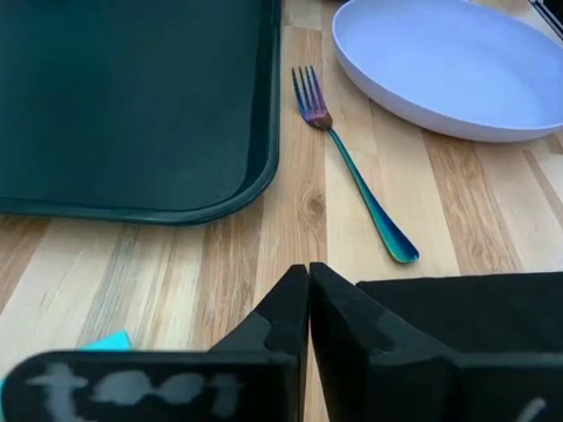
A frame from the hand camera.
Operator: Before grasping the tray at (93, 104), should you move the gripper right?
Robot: No
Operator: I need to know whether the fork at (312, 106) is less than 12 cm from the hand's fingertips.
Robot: No
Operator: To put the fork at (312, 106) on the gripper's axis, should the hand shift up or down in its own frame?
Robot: up
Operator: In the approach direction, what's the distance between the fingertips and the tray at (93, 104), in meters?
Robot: 0.217
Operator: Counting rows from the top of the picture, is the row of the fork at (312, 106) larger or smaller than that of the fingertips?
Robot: Smaller
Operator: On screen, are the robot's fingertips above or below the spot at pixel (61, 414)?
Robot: Above
